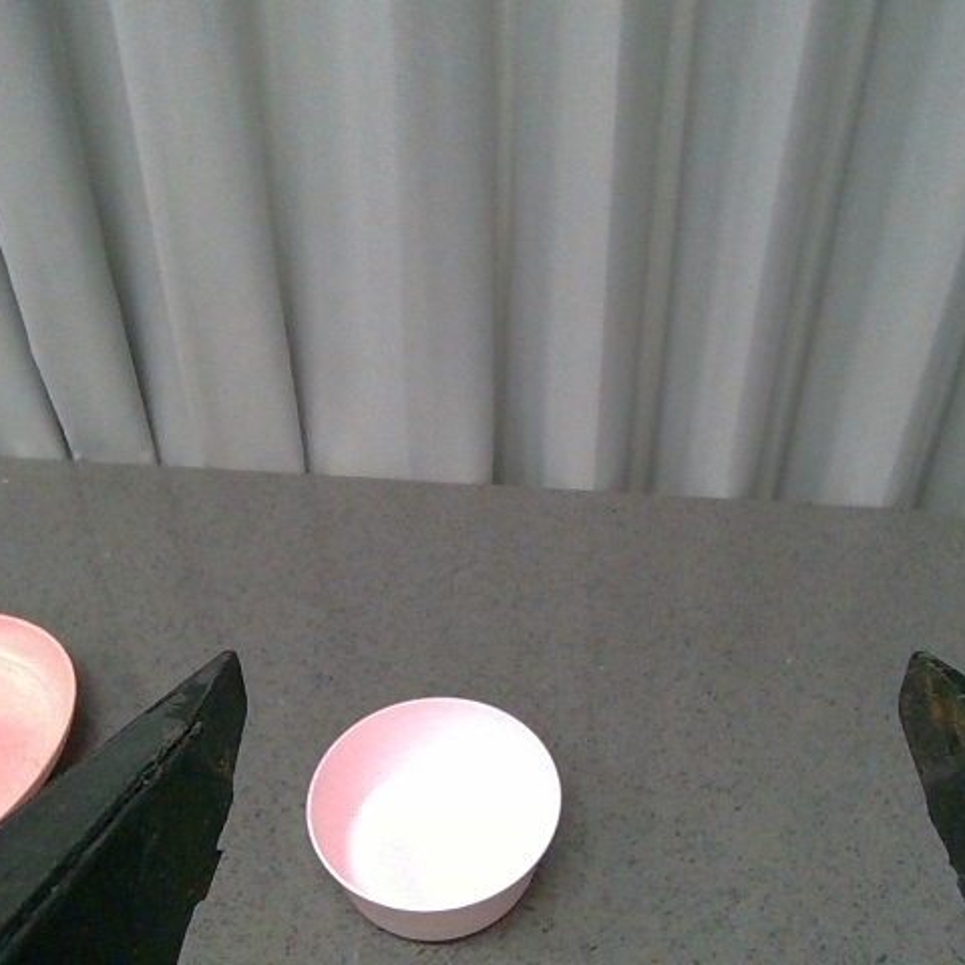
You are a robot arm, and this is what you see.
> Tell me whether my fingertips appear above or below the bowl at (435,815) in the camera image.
above
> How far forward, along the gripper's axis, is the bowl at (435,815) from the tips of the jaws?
8.1 in
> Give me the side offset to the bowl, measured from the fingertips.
1.5 in to the left
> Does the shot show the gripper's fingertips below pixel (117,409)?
yes
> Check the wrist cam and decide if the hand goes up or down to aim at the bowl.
down
